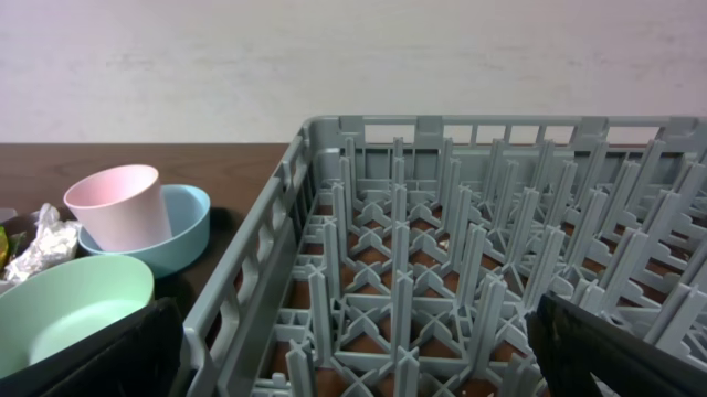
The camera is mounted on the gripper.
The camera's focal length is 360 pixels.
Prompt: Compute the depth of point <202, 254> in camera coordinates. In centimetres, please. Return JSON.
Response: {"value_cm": 37.9}

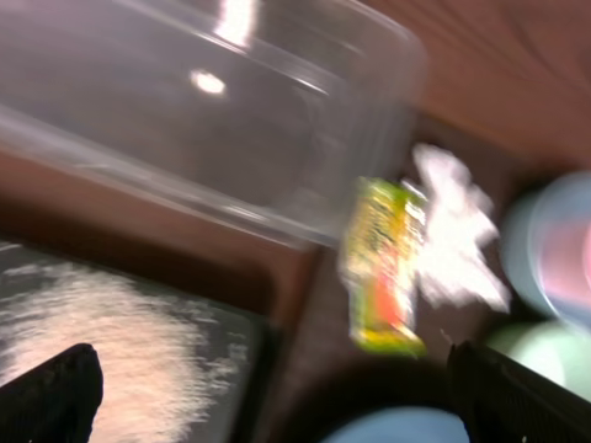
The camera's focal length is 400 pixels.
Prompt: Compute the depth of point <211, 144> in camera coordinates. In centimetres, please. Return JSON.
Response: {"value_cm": 29.8}

